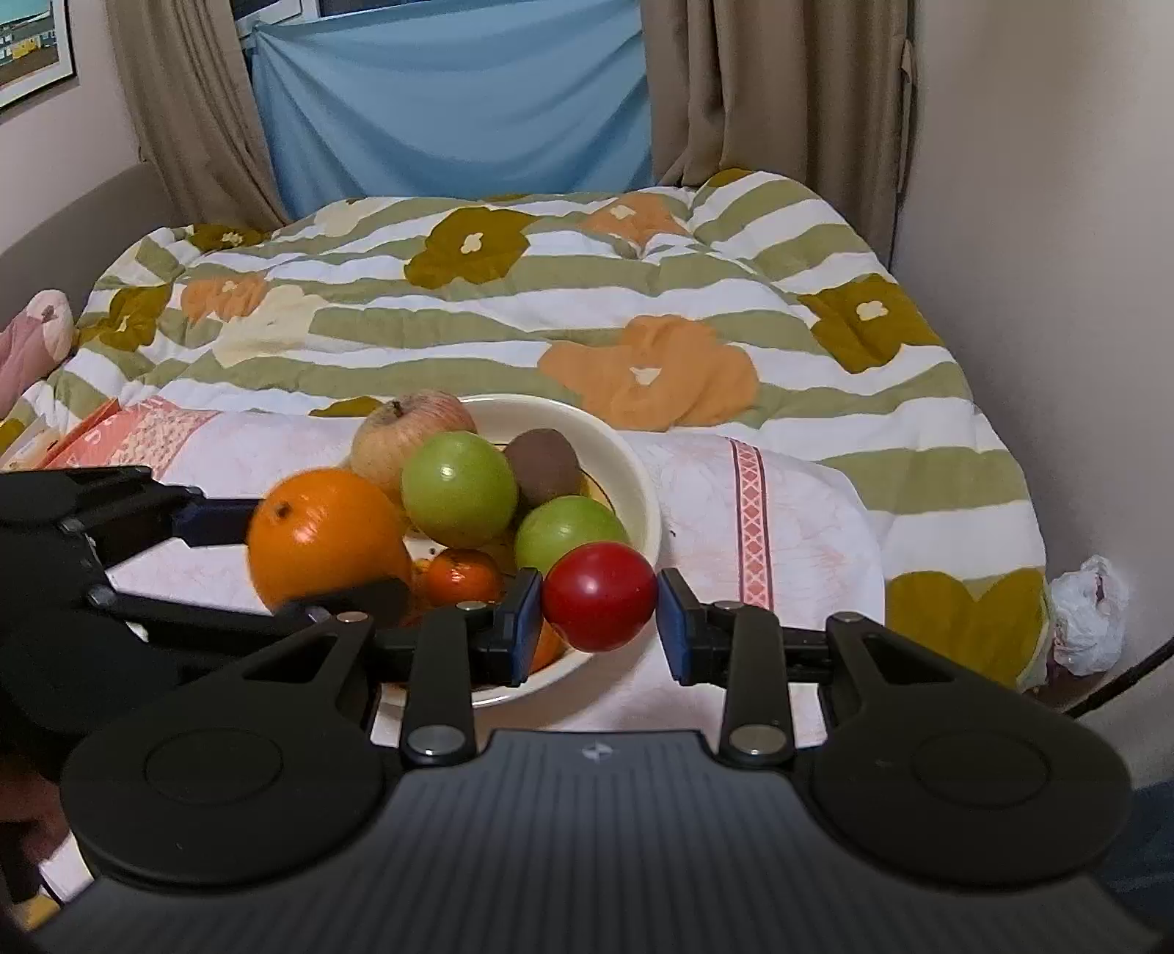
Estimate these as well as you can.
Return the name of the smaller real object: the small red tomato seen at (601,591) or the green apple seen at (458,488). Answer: small red tomato
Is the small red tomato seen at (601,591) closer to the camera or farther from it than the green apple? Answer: closer
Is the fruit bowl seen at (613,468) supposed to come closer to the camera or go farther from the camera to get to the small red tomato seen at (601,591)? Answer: closer
